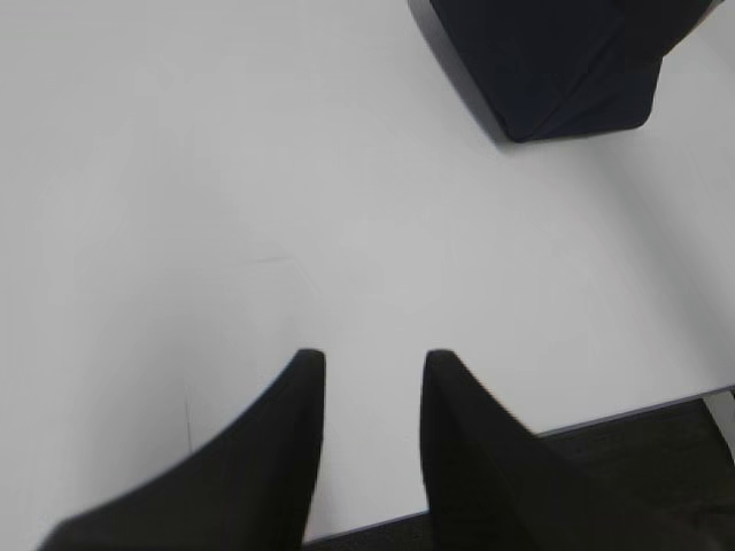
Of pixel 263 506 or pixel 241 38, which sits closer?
pixel 263 506

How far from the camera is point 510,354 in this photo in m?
0.383

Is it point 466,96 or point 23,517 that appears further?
point 466,96

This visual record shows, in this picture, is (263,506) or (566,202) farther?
(566,202)

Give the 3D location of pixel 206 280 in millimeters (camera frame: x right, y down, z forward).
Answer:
(-118, 18, 414)

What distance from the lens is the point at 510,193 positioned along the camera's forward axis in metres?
0.452

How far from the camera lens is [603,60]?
399 millimetres

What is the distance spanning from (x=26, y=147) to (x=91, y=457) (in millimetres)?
275

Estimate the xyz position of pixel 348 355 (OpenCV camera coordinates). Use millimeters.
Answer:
(-13, 67, 383)

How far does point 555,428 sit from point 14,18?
614 mm

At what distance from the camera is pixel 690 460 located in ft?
3.794

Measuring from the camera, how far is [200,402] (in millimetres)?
369

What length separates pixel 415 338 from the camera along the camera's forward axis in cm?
38.9

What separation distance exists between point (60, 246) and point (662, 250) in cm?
45.0

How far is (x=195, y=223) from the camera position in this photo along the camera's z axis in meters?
0.439

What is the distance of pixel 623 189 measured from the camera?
1.484 ft

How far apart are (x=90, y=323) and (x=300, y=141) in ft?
0.708

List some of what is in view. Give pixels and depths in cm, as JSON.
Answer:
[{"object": "bag", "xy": [563, 63], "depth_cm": 41.8}]
